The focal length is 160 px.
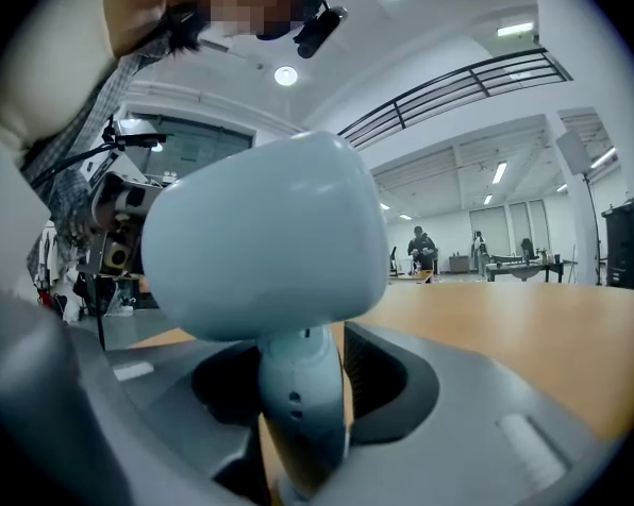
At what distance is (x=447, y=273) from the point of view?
4.082m

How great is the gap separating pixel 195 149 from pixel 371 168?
3.780 m

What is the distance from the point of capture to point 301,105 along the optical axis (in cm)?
301.1

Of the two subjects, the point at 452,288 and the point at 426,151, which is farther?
the point at 426,151

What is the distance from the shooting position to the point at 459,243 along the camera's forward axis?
382.2 cm

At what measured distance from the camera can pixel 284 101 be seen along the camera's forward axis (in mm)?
2880

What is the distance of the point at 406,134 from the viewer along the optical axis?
1716 mm

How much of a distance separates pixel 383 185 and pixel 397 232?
8.453 feet

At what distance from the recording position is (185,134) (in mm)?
2543

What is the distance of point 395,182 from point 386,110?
4.514ft

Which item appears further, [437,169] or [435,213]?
[435,213]

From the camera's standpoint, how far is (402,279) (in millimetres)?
2072

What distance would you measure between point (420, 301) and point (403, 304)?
49mm

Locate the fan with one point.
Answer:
(267, 242)

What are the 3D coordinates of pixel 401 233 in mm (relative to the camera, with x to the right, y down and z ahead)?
(2836, -651, 4990)

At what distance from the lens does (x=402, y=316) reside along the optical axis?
0.305m

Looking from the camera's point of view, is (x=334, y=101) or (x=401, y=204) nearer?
(x=334, y=101)

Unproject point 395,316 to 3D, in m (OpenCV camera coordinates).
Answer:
(0.167, 0.137, 0.313)
